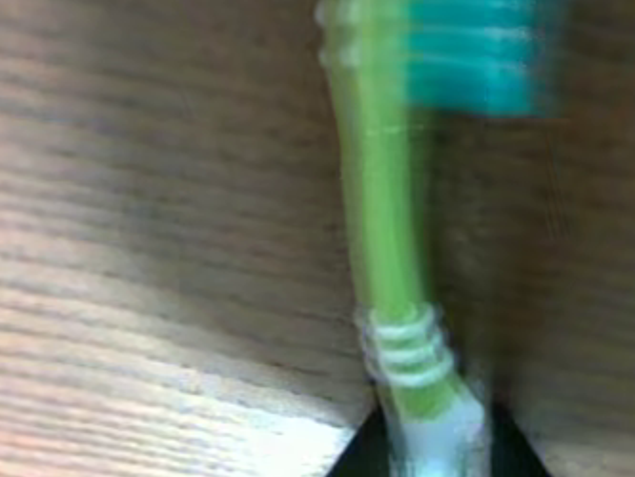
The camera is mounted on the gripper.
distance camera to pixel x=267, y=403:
9.9 centimetres
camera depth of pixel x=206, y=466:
10.8 centimetres
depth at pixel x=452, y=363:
8.9 centimetres
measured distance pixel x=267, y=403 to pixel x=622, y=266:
5.7 centimetres
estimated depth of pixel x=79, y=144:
8.5 centimetres
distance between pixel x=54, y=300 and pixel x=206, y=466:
3.6 centimetres
